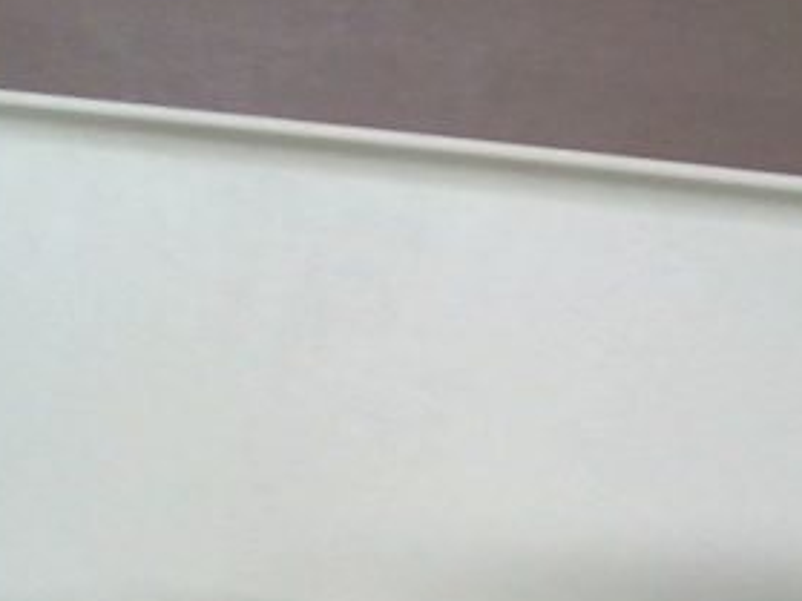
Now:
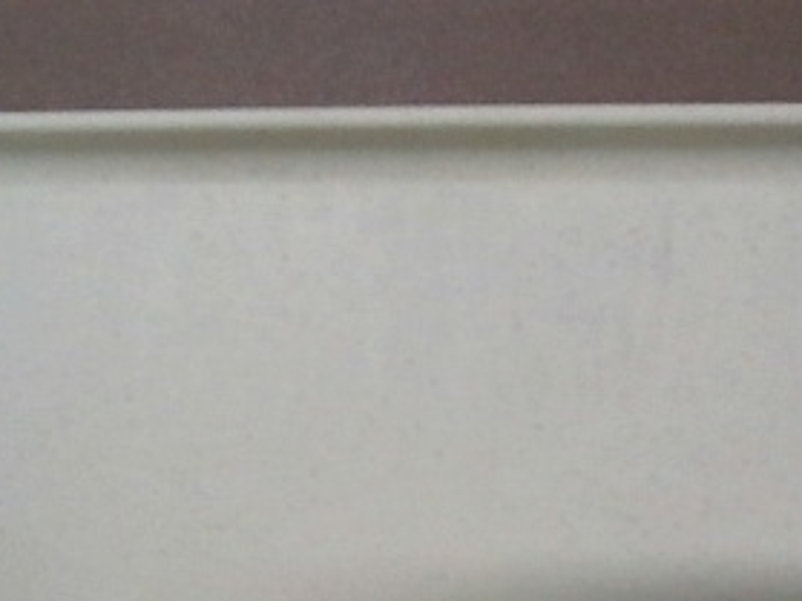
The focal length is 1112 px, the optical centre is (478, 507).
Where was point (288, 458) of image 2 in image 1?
[138, 349]
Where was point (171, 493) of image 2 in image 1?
[55, 366]
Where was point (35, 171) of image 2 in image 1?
out of view
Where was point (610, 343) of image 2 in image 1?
[365, 291]
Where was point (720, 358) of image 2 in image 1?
[438, 309]
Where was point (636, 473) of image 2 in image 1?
[375, 383]
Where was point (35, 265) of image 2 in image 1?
out of view
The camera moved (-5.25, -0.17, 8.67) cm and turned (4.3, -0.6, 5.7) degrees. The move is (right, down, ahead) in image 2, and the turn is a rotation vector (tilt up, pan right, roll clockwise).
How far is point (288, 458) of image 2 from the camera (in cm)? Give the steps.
Same point in image 1: (138, 349)
Lens distortion: small
Without the rotation = (138, 349) rotated by (-4.3, 0.6, -5.7) degrees = (143, 467)
Disparity in x = 143 − 288 = -145 px
Pixels from centre = 143 − 478 = -335 px
Depth = (focal length × move right − pixels from centre × move ahead) / disparity = (1112 × (-5.25) − (-335) × 8.67) / (-145) = (-5838 − (-2904.45)) / (-145) = -2933.55 / (-145) = 20.2 cm
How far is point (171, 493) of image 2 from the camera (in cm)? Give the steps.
Same point in image 1: (55, 366)
Lens distortion: small
Without the rotation = (55, 366) rotated by (-4.3, 0.6, -5.7) degrees = (63, 492)
Disparity in x = 63 − 171 = -108 px
Pixels from centre = 63 − 478 = -415 px
Depth = (focal length × move right − pixels from centre × move ahead) / disparity = (1112 × (-5.25) − (-415) × 8.67) / (-108) = (-5838 − (-3598.05)) / (-108) = -2239.95 / (-108) = 20.7 cm
